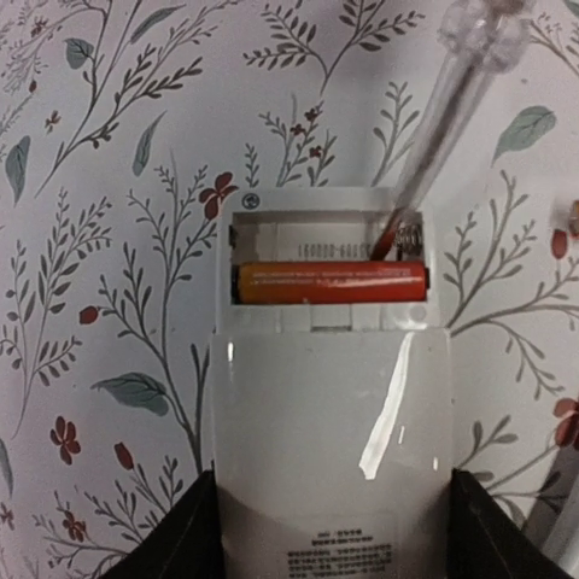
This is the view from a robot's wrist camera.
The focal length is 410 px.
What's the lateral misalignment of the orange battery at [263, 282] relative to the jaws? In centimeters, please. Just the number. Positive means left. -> 1.6
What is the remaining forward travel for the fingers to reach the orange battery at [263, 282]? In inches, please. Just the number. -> 0.8
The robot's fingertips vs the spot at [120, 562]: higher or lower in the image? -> higher
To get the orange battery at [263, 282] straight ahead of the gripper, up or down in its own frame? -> up
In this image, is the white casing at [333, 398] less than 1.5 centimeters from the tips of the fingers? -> no
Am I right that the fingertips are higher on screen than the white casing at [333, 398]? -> no
